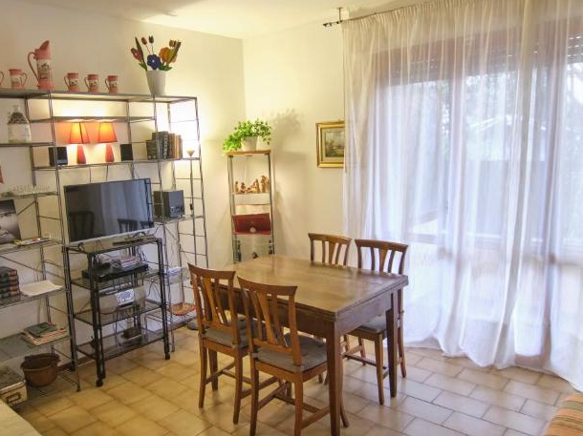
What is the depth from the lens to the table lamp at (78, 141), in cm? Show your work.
Opposite edges: (78, 122), (78, 164)
Physical size across the line of sight ≈ 33.2 cm
Apparent size = 164 - 122 = 42 px
Focal length ≈ 470 px
Depth = focal length * physical size / apparent size = 470 * 33.2 / 42 = 371.5 cm
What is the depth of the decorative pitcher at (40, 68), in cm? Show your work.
Opposite edges: (44, 40), (48, 90)
Physical size across the line of sight ≈ 34.7 cm
Apparent size = sqrt((48 - 44)^2 + (90 - 40)^2) = 50 px
Depth = focal length * physical size / apparent size = 470 * 34.7 / 50 = 326.2 cm
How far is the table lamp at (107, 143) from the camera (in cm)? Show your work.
Opposite edges: (107, 121), (107, 163)
Physical size across the line of sight ≈ 33.0 cm
Apparent size = 163 - 121 = 42 px
Depth = focal length * physical size / apparent size = 470 * 33.0 / 42 = 369.3 cm
